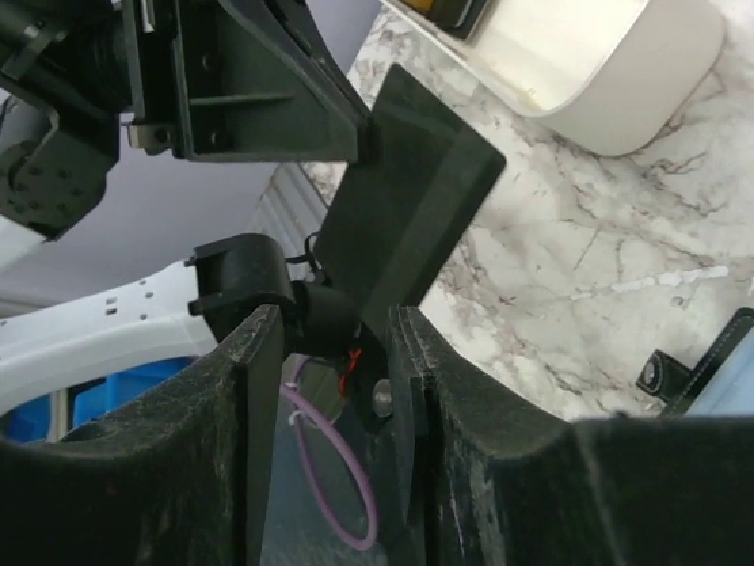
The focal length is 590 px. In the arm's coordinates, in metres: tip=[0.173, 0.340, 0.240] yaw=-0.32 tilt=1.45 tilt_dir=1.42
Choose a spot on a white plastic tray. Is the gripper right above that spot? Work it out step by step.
White plastic tray: pixel (552, 46)
Spot straight below the gripper: (733, 418)
Offset right in the image ≈ -0.041 m
Offset up in the image ≈ 0.264 m
Image right, in the arm's axes = (cos(yaw), sin(yaw)) = (cos(-0.32), sin(-0.32)) = (0.949, -0.315)
Image up, in the arm's axes = (-sin(yaw), cos(yaw)) = (0.315, 0.949)
Move = offset right × image right + offset up × image up = -0.041 × (0.949, -0.315) + 0.264 × (0.315, 0.949) = (0.044, 0.263) m
Goal = tip + move = (0.173, 0.340) + (0.044, 0.263) = (0.217, 0.603) m
Distance to move = √(0.044² + 0.263²) = 0.267 m
Lined up (within 0.02 m)? 0.267 ≥ 0.02, so no
